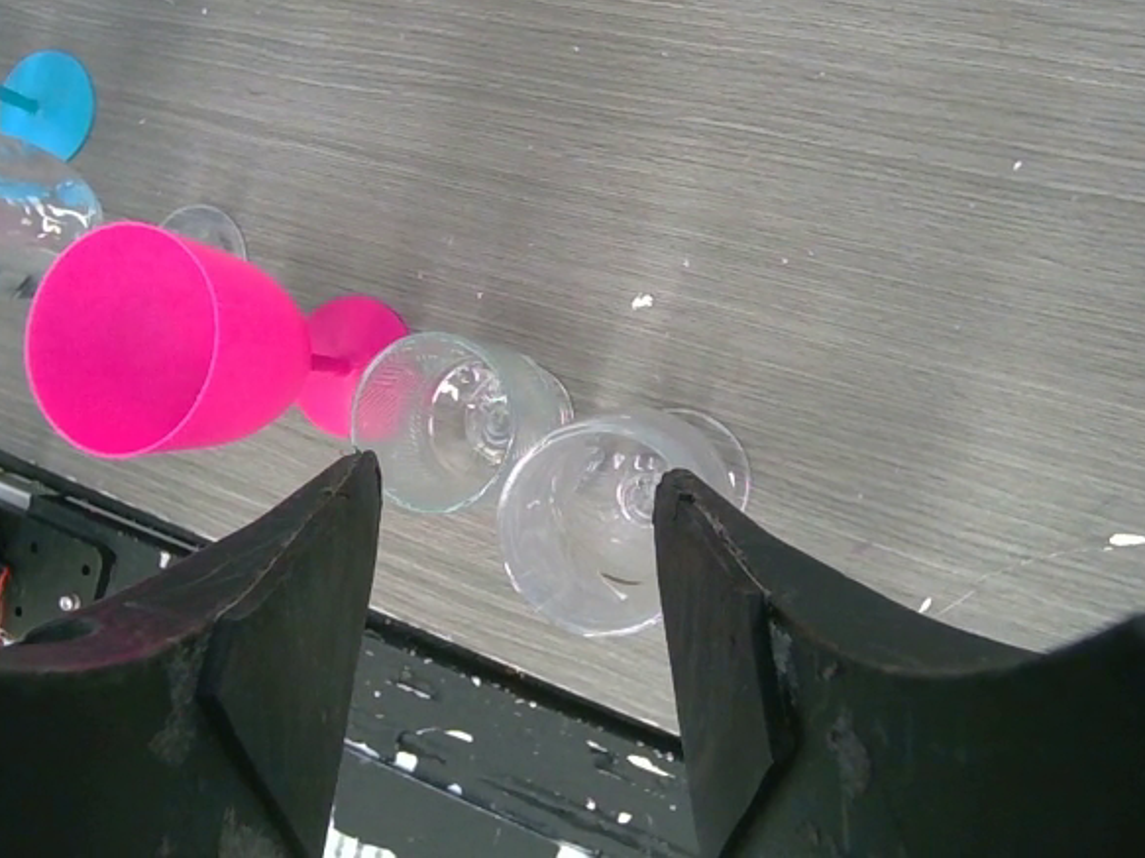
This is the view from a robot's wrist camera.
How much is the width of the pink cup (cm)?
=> Approximately 9.9 cm.
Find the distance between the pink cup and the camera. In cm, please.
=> Approximately 34.7 cm.
